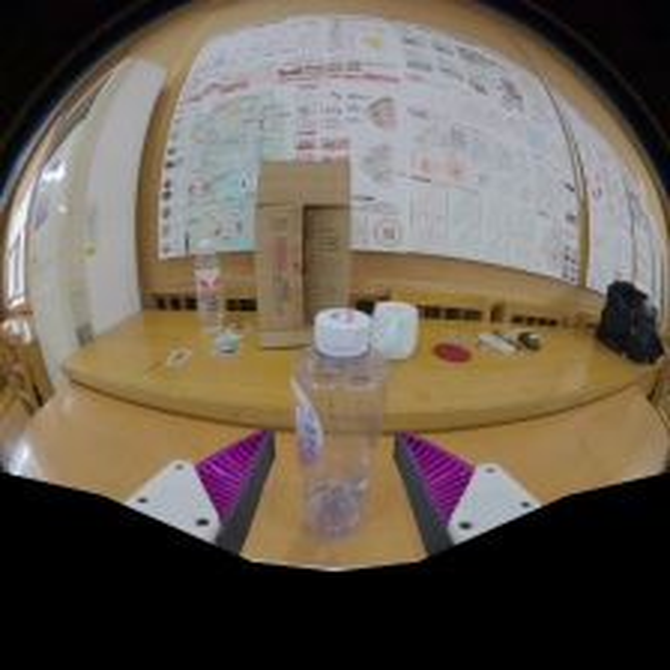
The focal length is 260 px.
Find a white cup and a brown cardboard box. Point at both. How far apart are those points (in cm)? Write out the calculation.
White cup: pixel (393, 324), depth ≈ 46.1 cm
Brown cardboard box: pixel (303, 210), depth ≈ 55.9 cm
Difference across the image ≈ 32.3 cm
Depth difference = 55.9 - 46.1 = 9.8 cm
Straight-line distance = √(difference across the image² + depth difference²) = √(32.3² + 9.8²) = 33.8 cm
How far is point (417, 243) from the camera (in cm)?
72.7
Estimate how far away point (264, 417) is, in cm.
36.5
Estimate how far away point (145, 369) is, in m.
0.416
